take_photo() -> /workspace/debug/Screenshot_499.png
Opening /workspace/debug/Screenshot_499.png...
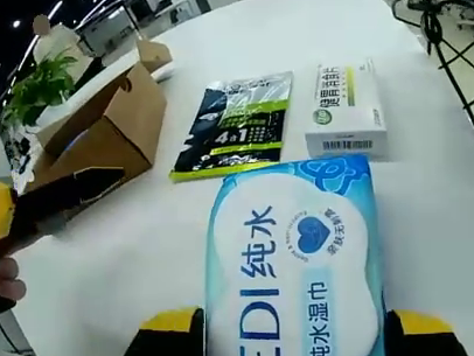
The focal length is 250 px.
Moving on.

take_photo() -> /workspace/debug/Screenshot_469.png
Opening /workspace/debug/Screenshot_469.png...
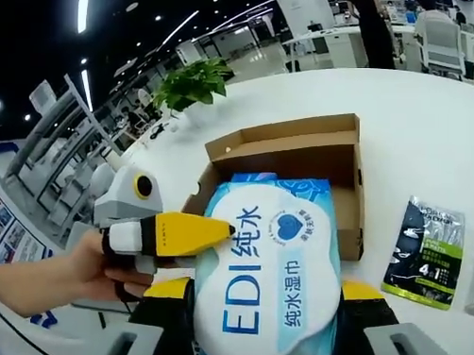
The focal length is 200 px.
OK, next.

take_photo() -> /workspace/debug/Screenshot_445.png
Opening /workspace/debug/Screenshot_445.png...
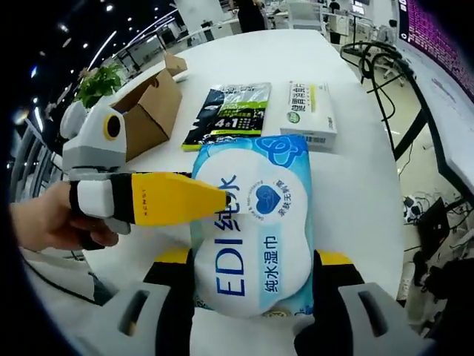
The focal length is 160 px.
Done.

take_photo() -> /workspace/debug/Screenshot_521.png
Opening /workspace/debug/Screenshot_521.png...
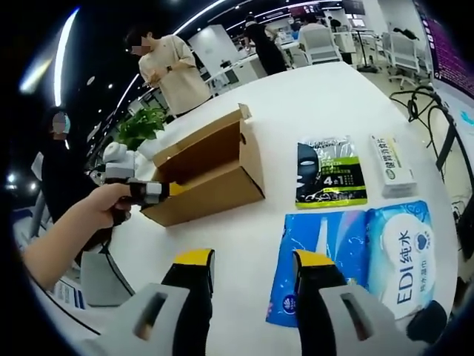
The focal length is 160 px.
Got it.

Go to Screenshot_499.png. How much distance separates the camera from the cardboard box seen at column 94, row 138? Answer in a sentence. Seen from the camera, the cardboard box seen at column 94, row 138 lies at a depth of 24.9 cm.
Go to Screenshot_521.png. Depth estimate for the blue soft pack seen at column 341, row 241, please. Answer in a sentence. The camera's distance to the blue soft pack seen at column 341, row 241 comes out to 13.0 cm.
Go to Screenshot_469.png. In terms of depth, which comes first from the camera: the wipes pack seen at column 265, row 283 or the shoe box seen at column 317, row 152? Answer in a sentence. When the wipes pack seen at column 265, row 283 and the shoe box seen at column 317, row 152 are compared by distance to the camera, the closer is the wipes pack.
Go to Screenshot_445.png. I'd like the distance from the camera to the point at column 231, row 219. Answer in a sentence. The estimated depth of the point at column 231, row 219 from the camera is 8.7 cm.
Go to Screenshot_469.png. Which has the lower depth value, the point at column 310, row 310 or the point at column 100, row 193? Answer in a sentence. Between the point at column 310, row 310 and the point at column 100, row 193, the lens is nearest to the point at column 310, row 310.
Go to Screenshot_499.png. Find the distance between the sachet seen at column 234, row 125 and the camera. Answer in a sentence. The z-distance from the camera to the sachet seen at column 234, row 125 is 25.9 cm.
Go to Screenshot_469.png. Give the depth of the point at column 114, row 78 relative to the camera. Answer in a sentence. The point at column 114, row 78 lies at roughly 457.0 cm from the camera.
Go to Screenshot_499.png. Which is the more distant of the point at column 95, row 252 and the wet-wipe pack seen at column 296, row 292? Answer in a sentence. Of the point at column 95, row 252 and the wet-wipe pack seen at column 296, row 292, the one sitting further away is the point at column 95, row 252.
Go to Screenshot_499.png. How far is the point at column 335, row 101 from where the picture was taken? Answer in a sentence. The estimated depth of the point at column 335, row 101 from the camera is 18.8 cm.
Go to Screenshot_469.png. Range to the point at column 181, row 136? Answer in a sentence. From where the picture was taken, the point at column 181, row 136 is about 98.7 cm away.
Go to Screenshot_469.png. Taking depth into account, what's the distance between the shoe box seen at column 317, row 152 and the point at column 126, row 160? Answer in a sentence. Measured in 3D, the distance from the shoe box seen at column 317, row 152 to the point at column 126, row 160 is 142.7 cm.
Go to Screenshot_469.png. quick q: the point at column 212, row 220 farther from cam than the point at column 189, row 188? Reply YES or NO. NO.
